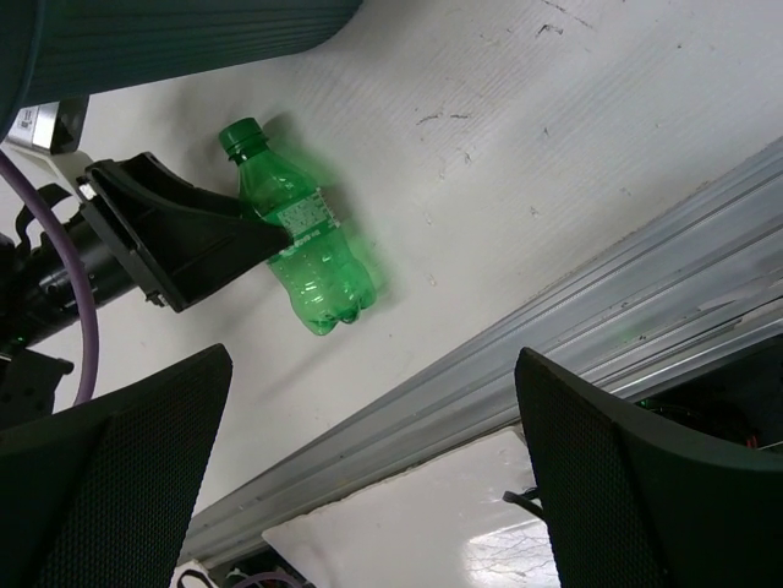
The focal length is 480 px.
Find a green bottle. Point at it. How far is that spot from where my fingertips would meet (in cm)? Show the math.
Where the fingertips would meet: at (371, 354), depth ≈ 14.9 cm
Green bottle: at (330, 287), depth ≈ 35.4 cm
Ahead = object depth - fingertip depth = 35.4 - 14.9 = 20.5 cm
Right of the fingertips ≈ -3.9 cm
Down from the fingertips ≈ -2.7 cm
Total distance = sqrt(ahead^2 + right^2 + down^2) = sqrt(20.5^2 + (-3.9)^2 + (-2.7)^2) = 21.0 cm
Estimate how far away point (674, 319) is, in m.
0.318
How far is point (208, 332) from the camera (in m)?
0.490
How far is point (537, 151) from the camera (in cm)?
29.9
